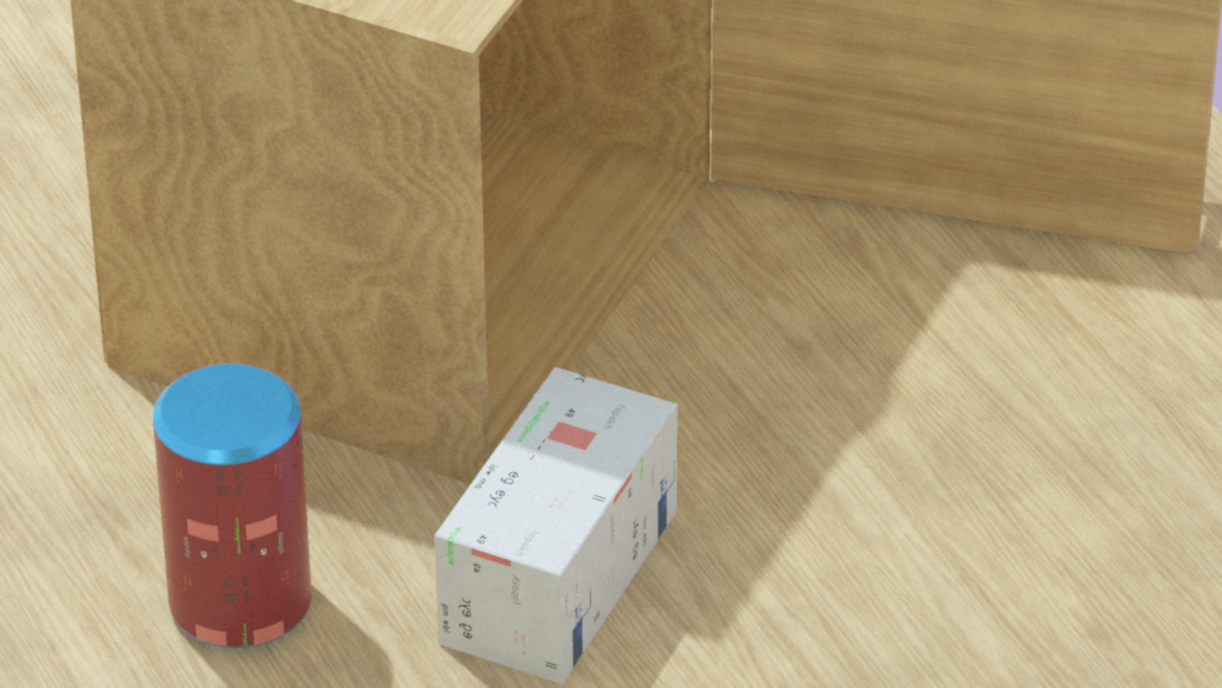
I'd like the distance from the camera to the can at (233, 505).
2.21 metres
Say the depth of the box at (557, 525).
2.24 metres
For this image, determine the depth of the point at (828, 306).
2.46 metres
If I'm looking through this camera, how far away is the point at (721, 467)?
2.37 metres
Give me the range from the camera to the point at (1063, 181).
2.47 metres
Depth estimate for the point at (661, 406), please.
2.30 metres
